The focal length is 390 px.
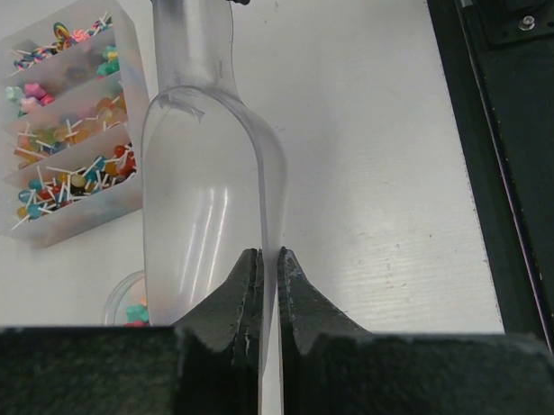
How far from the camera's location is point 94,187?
1.383 feet

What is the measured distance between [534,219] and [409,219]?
0.332 ft

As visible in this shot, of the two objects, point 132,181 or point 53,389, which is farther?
point 132,181

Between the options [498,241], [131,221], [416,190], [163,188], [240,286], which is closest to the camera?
[240,286]

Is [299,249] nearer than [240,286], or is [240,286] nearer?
[240,286]

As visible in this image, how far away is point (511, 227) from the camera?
0.330m

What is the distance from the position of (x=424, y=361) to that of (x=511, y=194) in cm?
36.5

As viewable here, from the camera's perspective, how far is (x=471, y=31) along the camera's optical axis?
1.322ft

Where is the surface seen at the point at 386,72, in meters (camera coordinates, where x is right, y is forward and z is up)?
(0.116, 0.412, 0.142)

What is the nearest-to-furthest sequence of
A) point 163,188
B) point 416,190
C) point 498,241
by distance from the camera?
point 163,188, point 498,241, point 416,190

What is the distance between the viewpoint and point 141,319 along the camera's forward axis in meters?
0.355

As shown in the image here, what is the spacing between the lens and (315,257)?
36.4cm

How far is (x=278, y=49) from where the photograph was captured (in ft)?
1.504

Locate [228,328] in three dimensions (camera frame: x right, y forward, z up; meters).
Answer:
(-0.009, 0.076, -0.023)

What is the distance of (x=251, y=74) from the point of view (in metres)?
0.456

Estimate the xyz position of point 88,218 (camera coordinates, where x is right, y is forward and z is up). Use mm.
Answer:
(-202, 418, -12)

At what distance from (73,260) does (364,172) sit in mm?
328

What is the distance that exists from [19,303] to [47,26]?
1.163 feet

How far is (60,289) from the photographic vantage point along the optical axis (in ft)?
1.385

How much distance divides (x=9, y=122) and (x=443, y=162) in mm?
484

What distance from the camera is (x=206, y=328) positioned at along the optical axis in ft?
0.248

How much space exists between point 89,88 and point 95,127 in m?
0.045
